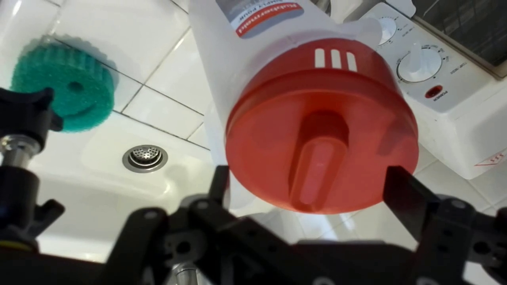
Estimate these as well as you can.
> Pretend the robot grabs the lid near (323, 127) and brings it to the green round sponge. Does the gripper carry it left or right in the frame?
left
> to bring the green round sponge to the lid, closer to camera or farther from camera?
closer
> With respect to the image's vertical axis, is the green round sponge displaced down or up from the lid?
up
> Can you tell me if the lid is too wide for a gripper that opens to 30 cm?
no
